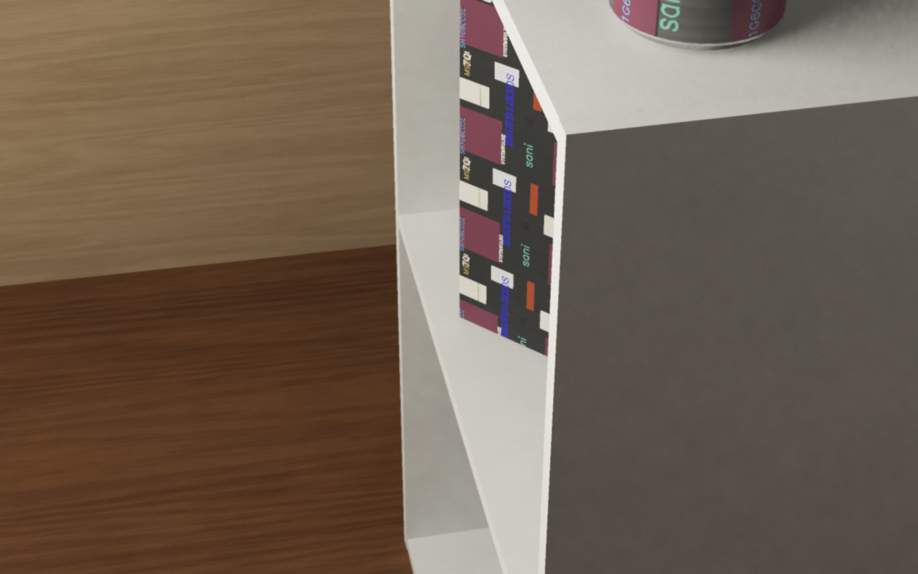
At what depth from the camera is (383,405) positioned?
51.63 inches

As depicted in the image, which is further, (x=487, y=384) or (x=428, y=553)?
(x=428, y=553)

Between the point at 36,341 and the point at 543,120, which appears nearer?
the point at 543,120

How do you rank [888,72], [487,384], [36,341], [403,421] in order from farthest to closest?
1. [36,341]
2. [403,421]
3. [487,384]
4. [888,72]

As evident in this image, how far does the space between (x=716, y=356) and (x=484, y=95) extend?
0.250 metres

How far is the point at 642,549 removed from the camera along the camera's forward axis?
690 mm

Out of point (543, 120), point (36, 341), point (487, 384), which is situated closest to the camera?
point (543, 120)

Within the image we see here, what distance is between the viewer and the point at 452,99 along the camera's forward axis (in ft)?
3.171

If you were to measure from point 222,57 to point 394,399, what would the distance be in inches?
12.18

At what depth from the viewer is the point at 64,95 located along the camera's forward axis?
1.332 meters

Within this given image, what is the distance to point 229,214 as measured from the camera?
1.430 m

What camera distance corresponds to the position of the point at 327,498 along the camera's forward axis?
1229mm

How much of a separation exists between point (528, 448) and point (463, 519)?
34.8 centimetres

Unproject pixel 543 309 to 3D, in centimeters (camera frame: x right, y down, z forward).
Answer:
(4.6, 1.2, 88.5)

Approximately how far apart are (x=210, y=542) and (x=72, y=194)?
1.173ft

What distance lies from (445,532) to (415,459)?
7.8cm

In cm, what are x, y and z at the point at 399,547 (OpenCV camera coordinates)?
(-4.3, 18.8, 119.0)

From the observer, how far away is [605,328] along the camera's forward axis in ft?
2.004

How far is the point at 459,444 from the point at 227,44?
406mm

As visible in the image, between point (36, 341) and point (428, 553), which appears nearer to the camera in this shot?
point (428, 553)

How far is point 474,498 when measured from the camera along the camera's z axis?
1171mm

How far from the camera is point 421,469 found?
1.144 m

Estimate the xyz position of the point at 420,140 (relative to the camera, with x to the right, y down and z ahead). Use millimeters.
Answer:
(-23, -87, 979)
